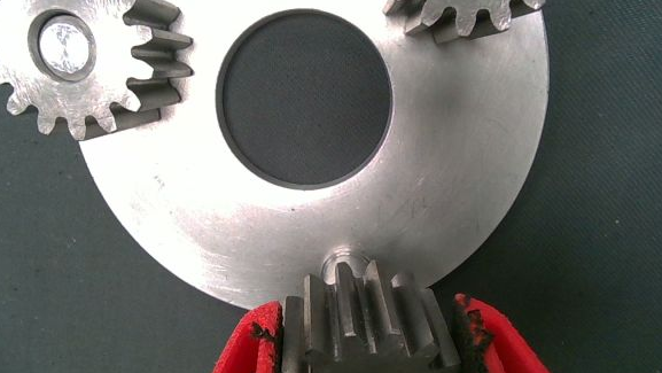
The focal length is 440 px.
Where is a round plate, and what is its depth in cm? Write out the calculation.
Position in the image: (243, 234)
Opposite edges: (163, 115), (544, 115)
Size in the image = 544 - 163 = 381 px
Actual size ≈ 11.0 cm
Distance from the camera = focal length * actual size / size in the image = 440 * 11.0 / 381 = 12.7 cm
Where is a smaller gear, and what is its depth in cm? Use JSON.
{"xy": [85, 47], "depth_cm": 9.9}
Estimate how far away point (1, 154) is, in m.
0.141
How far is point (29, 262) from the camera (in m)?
0.149
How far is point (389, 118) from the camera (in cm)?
12.9
